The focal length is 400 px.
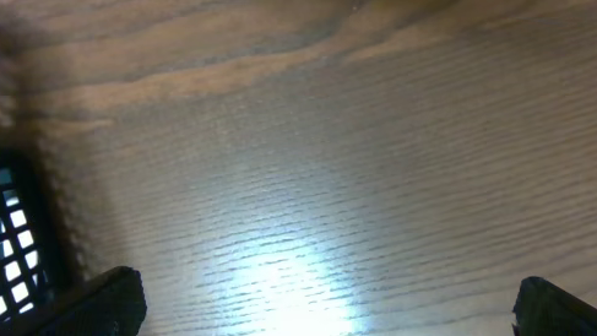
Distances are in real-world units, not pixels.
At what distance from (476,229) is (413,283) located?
0.159 feet

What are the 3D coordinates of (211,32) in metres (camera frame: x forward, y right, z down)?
(0.223, -0.048, -0.075)

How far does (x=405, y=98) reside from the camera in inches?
8.47

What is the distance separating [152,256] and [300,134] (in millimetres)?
120

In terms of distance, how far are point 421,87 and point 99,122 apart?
7.35 inches

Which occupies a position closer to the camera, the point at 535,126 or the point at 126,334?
the point at 126,334

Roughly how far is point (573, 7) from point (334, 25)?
126mm

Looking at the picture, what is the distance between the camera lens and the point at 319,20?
21.4cm

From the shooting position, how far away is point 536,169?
21.2 cm

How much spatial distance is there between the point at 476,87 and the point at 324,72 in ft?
0.273

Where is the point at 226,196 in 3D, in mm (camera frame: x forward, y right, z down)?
(239, -42, 17)

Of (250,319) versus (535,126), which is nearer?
(535,126)

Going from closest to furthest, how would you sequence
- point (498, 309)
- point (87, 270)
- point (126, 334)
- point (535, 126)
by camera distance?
point (126, 334)
point (535, 126)
point (498, 309)
point (87, 270)

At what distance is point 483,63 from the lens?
206 millimetres

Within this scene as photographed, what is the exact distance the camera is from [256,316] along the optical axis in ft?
0.825

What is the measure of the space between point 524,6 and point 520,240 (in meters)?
0.129

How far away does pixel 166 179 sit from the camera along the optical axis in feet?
0.796

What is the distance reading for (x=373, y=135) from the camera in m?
0.221

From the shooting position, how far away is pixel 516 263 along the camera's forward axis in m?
0.223

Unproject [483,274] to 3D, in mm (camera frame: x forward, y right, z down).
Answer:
(227, 109, 62)

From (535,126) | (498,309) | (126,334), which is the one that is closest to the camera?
(126,334)

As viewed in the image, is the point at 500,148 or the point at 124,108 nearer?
the point at 500,148

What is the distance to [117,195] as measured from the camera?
0.249 metres
